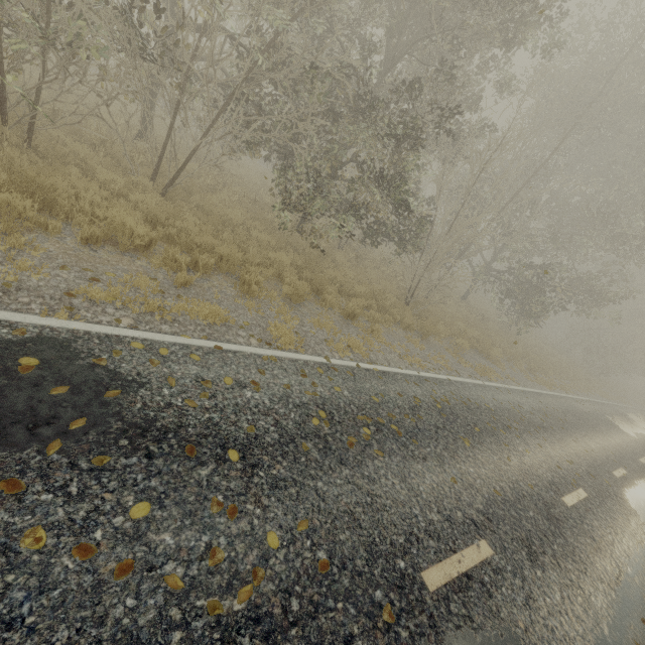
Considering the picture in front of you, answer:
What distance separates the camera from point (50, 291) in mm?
4277

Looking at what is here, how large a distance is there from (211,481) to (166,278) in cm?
418

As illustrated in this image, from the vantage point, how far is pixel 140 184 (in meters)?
8.77

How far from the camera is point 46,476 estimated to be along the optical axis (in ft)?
8.00

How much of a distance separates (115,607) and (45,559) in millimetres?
542

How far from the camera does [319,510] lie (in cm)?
341

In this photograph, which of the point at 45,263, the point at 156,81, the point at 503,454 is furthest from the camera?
the point at 156,81

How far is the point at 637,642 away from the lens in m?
4.34

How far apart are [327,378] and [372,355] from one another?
262cm

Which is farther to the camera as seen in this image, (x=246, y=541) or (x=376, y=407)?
(x=376, y=407)

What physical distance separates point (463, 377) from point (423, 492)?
6.57 metres

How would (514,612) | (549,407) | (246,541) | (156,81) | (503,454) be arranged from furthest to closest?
(549,407) → (156,81) → (503,454) → (514,612) → (246,541)

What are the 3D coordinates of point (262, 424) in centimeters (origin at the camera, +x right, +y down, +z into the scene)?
(-74, 127, 400)

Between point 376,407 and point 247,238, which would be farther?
point 247,238

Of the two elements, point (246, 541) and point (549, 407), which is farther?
point (549, 407)

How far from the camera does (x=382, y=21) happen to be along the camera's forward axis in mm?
11328

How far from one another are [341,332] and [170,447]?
17.6 feet

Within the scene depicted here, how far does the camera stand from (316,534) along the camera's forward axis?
3.17m

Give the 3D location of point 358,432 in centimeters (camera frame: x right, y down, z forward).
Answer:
(54, 166, 486)

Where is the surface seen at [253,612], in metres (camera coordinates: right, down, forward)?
(-0.52, 2.17, 2.41)

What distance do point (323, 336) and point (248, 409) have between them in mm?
3621

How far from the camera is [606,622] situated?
432 cm

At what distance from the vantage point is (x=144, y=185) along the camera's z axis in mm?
8852
